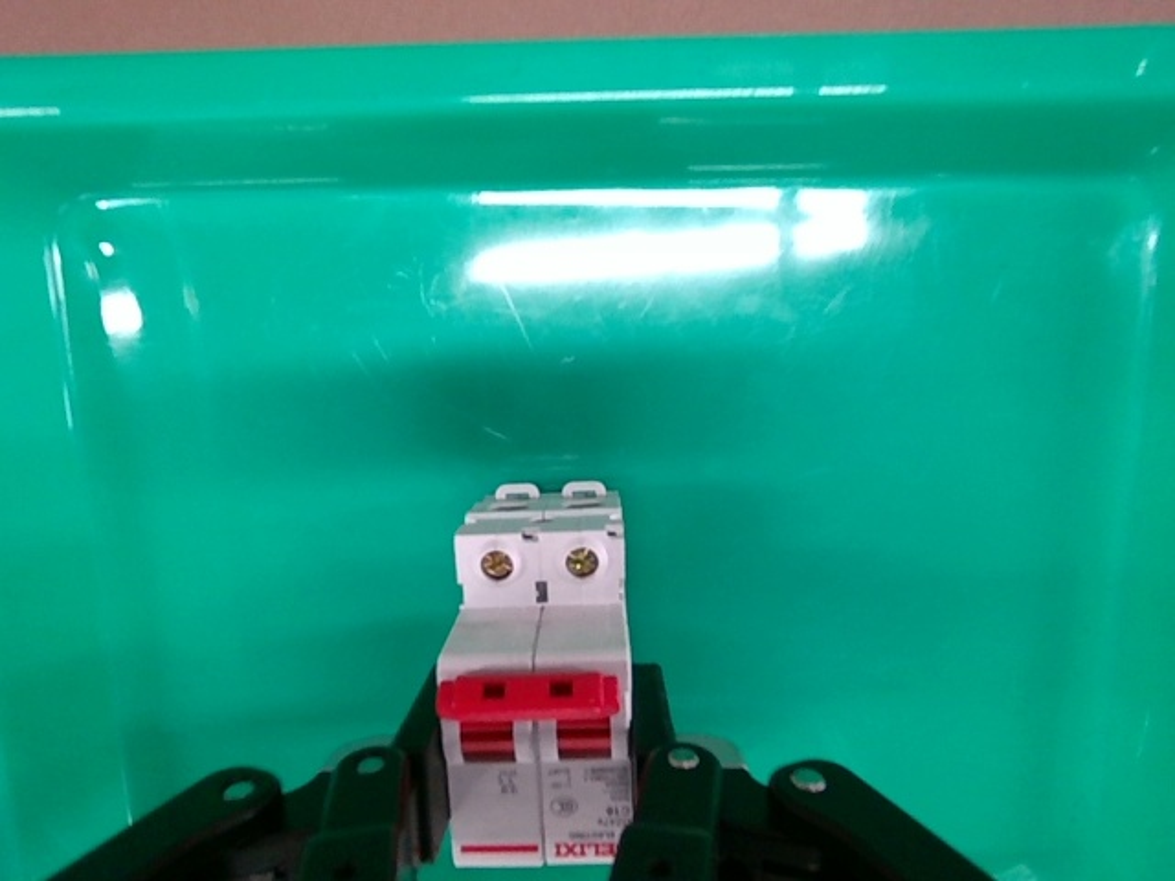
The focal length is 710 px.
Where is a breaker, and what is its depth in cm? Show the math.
Location: (537, 656)
Edges: (437, 675), (630, 672)
Span in pixels = sqrt((630 - 437)^2 + (675 - 672)^2) = 193 px
Real span: about 3.6 cm
Depth = focal length * real span / span in pixels = 710 * 3.6 / 193 = 13.2 cm
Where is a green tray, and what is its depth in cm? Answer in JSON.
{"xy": [830, 294], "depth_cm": 18.2}
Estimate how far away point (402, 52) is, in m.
0.14
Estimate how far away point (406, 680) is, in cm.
20.4
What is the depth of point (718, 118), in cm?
15.5
